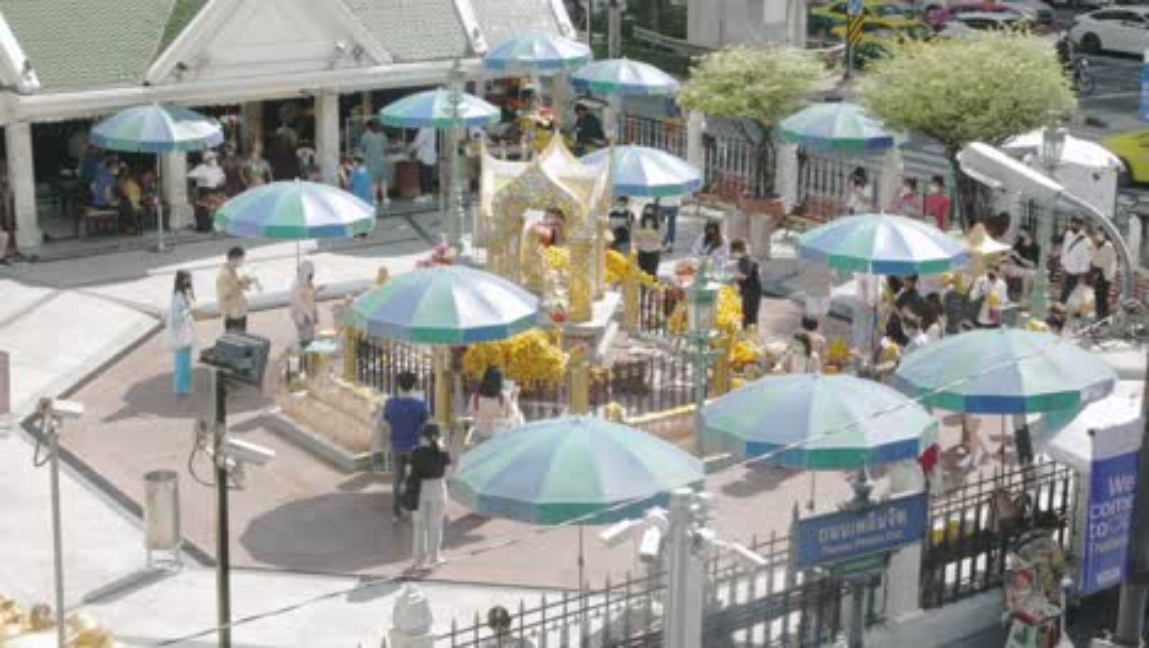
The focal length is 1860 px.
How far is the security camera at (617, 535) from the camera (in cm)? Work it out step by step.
Edges: (601, 542), (640, 520)
Actual size ≈ 30.4 cm
Size in the image = √((640 − 601)² + (542 − 520)²) = 45 px
Distance = focal length × actual size ÷ size in the image = 1860 × 30.4 ÷ 45 = 1256.5 cm
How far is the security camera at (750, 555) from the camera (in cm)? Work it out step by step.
Edges: (726, 543), (765, 567)
Actual size ≈ 30.5 cm
Size in the image = √((765 − 726)² + (567 − 543)²) = 46 px
Distance = focal length × actual size ÷ size in the image = 1860 × 30.5 ÷ 46 = 1233.3 cm
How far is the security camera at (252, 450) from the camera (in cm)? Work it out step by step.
Edges: (225, 442), (273, 458)
Actual size ≈ 35.7 cm
Size in the image = √((273 − 225)² + (458 − 442)²) = 51 px
Distance = focal length × actual size ÷ size in the image = 1860 × 35.7 ÷ 51 = 1302.0 cm
